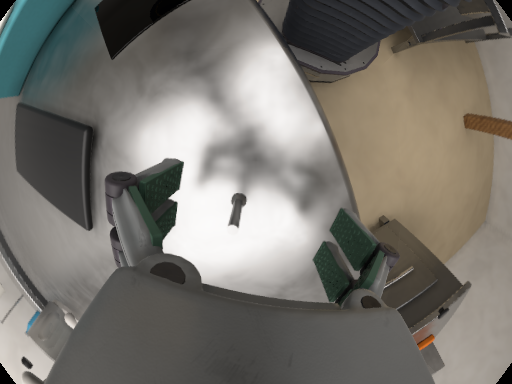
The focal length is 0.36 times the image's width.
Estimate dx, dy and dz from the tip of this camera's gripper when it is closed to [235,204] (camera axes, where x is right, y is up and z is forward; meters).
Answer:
(-0.017, 0.008, 0.020)

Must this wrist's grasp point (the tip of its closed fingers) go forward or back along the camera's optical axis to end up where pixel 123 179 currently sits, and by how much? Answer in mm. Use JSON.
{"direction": "back", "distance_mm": 64}

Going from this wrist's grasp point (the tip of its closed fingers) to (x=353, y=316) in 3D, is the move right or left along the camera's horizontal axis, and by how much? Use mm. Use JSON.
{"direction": "right", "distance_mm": 24}

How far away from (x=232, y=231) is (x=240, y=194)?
48 millimetres

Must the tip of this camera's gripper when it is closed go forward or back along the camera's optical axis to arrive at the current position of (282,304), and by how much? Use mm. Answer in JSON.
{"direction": "back", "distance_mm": 87}

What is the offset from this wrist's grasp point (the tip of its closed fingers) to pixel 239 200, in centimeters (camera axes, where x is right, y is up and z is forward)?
(-1.4, 1.1, 2.8)

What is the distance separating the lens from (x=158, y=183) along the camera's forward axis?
0.083 m

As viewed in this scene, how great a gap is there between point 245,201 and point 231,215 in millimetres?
33

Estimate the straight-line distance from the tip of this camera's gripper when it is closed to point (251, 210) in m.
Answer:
0.042

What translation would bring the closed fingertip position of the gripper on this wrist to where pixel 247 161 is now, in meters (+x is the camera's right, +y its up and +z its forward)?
(-0.007, 0.043, 0.025)

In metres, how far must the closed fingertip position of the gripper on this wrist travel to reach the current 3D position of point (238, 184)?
0.044

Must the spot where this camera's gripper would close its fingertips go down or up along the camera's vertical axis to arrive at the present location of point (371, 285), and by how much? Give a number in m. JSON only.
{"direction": "down", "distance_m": 0.018}

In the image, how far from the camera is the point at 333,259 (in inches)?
4.49

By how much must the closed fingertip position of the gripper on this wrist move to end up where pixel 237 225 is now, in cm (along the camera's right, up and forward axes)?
(-1.2, -0.4, -0.7)

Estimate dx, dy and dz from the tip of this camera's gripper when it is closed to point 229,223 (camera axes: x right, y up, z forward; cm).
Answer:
(-1.8, -0.3, -0.7)

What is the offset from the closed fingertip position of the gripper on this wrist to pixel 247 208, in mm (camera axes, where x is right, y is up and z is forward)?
(-8, 3, 41)

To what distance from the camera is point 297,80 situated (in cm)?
12.8

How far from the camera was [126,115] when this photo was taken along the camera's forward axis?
0.445 feet

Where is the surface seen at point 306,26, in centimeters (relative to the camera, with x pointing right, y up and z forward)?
(15.8, 51.8, 40.1)
